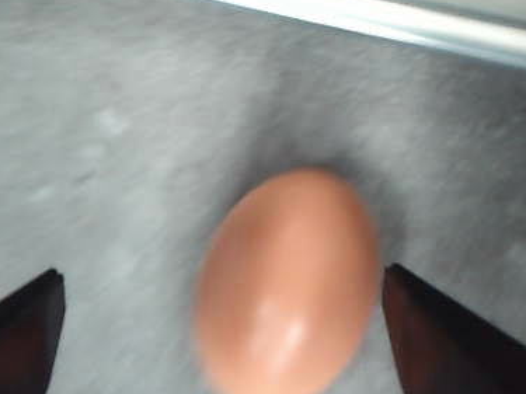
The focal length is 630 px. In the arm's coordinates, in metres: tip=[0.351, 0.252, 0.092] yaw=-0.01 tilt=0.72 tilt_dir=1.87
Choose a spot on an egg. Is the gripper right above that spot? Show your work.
Egg: pixel (288, 289)
Where the gripper would land: (255, 295)
Offset right in the image ≈ 0.007 m
Offset up in the image ≈ 0.001 m
Image right, in the arm's axes = (cos(yaw), sin(yaw)) = (cos(-0.01), sin(-0.01)) = (1.000, -0.010)
Image up, in the arm's axes = (-sin(yaw), cos(yaw)) = (0.010, 1.000)
Move = offset right * image right + offset up * image up = 0.007 * (1.000, -0.010) + 0.001 * (0.010, 1.000) = (0.007, 0.001) m
New position = tip + move = (0.351, 0.252) + (0.007, 0.001) = (0.358, 0.253) m
Length of the move = sqrt(0.007^2 + 0.001^2) = 0.007 m
Lined up (within 0.02 m)? 0.007 < 0.02, so yes
